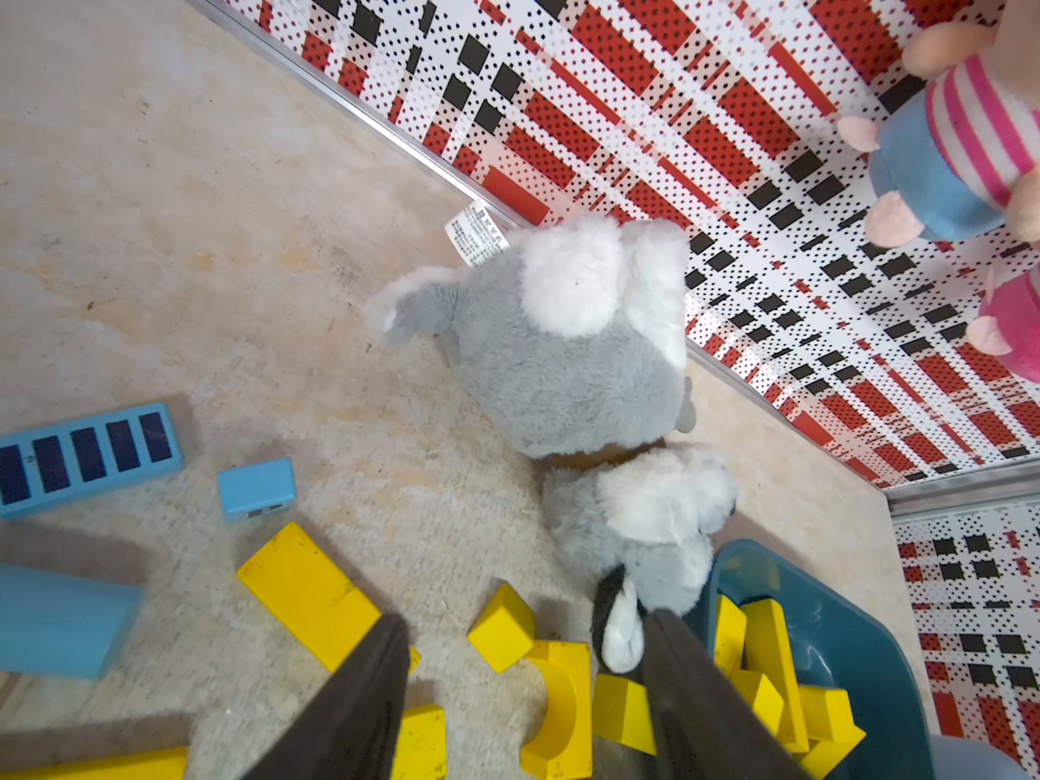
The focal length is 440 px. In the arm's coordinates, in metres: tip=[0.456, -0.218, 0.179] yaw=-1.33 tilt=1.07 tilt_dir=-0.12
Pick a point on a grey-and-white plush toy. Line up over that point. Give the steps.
Grey-and-white plush toy: at (569, 352)
Spot straight below the gripper: (345, 638)
Offset right in the picture ≈ 0.071 m
Offset up in the picture ≈ 0.127 m
Picture right, in the arm's axes = (cos(yaw), sin(yaw)) = (cos(-1.33), sin(-1.33)) = (0.238, -0.971)
Picture up, in the arm's axes = (-sin(yaw), cos(yaw)) = (0.971, 0.238)
Move = offset right × picture right + offset up × picture up = 0.071 × (0.238, -0.971) + 0.127 × (0.971, 0.238) = (0.140, -0.039) m
New position = tip + move = (0.456, -0.218) + (0.140, -0.039) = (0.596, -0.257) m
Distance to move = √(0.140² + (-0.039)²) = 0.145 m
Already lined up (within 0.02 m)? 0.145 ≥ 0.02, so no
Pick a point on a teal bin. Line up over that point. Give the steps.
Teal bin: at (838, 640)
Spot straight below the gripper: (345, 638)
Offset right in the picture ≈ 0.399 m
Offset up in the picture ≈ -0.003 m
Picture right, in the arm's axes = (cos(yaw), sin(yaw)) = (cos(-1.33), sin(-1.33)) = (0.238, -0.971)
Picture up, in the arm's axes = (-sin(yaw), cos(yaw)) = (0.971, 0.238)
Move = offset right × picture right + offset up × picture up = 0.399 × (0.238, -0.971) + (-0.003) × (0.971, 0.238) = (0.092, -0.388) m
New position = tip + move = (0.456, -0.218) + (0.092, -0.388) = (0.548, -0.606) m
Distance to move = √(0.092² + (-0.388)²) = 0.399 m
Already lined up (within 0.02 m)? 0.399 ≥ 0.02, so no
